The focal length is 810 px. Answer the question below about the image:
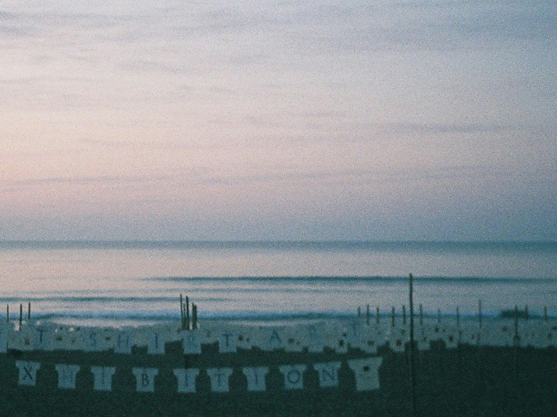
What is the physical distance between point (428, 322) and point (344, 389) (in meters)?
31.3

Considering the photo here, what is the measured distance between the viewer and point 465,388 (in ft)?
67.5

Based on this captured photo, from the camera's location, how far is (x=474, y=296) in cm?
7803

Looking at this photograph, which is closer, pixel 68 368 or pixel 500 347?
pixel 68 368

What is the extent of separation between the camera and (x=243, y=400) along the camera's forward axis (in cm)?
1899

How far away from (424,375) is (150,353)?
7.69 meters

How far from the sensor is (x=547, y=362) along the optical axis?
26.5m

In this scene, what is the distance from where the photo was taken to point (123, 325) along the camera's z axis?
5114 centimetres

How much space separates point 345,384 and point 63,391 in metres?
7.17

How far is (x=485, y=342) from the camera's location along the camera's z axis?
27440mm

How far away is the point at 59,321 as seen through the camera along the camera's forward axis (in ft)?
166

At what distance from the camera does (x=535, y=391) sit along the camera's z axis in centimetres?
1964

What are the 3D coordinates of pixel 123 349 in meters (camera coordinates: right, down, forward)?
(-4.01, 3.67, 20.88)

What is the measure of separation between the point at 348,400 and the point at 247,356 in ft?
31.8

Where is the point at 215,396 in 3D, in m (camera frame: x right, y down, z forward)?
(-1.54, 4.53, 19.68)

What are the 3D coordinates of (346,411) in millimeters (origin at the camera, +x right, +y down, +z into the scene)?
(1386, 4215, 17275)

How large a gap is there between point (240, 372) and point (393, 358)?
430cm

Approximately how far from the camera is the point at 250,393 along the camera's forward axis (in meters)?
20.1

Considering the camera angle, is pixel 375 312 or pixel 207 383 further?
pixel 375 312

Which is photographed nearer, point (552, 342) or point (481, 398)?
point (481, 398)

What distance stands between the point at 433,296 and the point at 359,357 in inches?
2046

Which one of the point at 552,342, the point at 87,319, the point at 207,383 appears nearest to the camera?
the point at 207,383

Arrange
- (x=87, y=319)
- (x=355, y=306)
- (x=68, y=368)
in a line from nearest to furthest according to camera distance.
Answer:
(x=68, y=368) → (x=87, y=319) → (x=355, y=306)
